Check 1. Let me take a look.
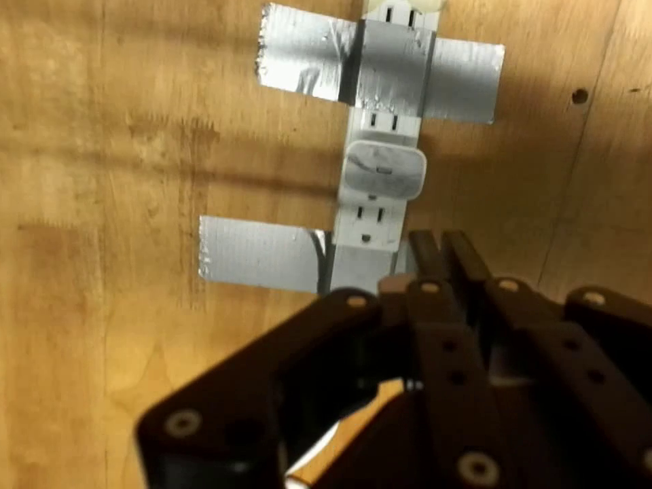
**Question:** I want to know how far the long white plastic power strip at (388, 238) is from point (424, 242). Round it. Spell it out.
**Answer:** Sixteen centimetres.

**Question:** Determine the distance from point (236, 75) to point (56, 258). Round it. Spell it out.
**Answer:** Eighteen centimetres.

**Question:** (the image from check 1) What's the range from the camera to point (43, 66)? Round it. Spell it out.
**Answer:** Thirty-two centimetres.

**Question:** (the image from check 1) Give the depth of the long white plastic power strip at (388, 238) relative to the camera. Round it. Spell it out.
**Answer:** Thirty-one centimetres.

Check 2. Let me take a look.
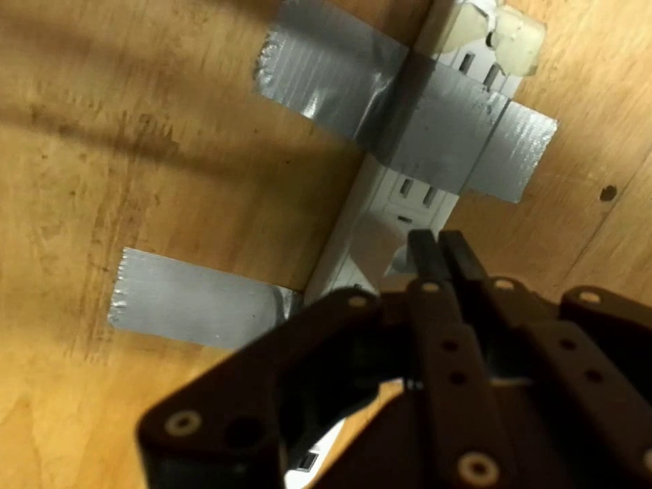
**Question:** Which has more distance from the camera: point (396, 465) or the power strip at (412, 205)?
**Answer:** The power strip at (412, 205).

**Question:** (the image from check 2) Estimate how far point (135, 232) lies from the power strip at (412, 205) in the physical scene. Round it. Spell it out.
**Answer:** Thirteen centimetres.

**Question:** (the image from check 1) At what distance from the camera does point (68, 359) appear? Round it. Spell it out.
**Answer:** Thirty-eight centimetres.

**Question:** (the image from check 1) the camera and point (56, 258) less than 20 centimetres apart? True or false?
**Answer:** False.

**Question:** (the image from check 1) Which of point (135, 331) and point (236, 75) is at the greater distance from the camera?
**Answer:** Point (135, 331).

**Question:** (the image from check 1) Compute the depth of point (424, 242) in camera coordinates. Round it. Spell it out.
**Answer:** Sixteen centimetres.

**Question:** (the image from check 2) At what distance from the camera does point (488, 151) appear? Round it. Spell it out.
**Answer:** Twenty-five centimetres.

